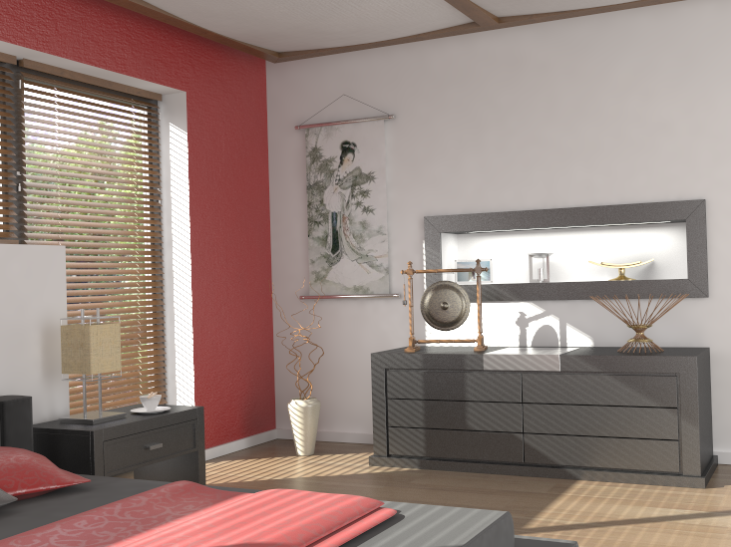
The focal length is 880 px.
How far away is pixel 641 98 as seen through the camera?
465 centimetres

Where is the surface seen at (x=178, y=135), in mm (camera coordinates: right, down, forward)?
(-1063, -789, 5104)

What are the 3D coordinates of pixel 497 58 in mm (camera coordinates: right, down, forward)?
(755, -1236, 5034)

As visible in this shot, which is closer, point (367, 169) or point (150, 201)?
point (150, 201)

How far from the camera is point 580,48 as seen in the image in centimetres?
480

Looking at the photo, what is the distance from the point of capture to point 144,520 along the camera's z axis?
2546 millimetres

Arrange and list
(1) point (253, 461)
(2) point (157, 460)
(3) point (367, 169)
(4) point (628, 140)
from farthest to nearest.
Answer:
(3) point (367, 169) → (1) point (253, 461) → (4) point (628, 140) → (2) point (157, 460)

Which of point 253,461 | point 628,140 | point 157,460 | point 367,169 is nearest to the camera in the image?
point 157,460

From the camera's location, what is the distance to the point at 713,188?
14.7ft

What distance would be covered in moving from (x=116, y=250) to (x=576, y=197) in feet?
8.25

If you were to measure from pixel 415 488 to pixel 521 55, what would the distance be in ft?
8.11

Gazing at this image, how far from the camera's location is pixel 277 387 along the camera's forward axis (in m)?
5.75

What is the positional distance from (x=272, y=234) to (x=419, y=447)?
1.84 meters

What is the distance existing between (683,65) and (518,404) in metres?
1.97

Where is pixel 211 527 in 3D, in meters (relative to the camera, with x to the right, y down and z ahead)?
(-0.40, 0.67, 2.35)

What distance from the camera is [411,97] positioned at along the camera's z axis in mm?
5290

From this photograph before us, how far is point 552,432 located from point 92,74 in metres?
2.96

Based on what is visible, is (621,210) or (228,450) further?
(228,450)

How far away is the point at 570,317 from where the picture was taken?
484 centimetres

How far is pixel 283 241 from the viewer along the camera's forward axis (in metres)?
5.73

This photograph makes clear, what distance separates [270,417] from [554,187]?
2.33 meters

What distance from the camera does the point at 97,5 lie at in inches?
177
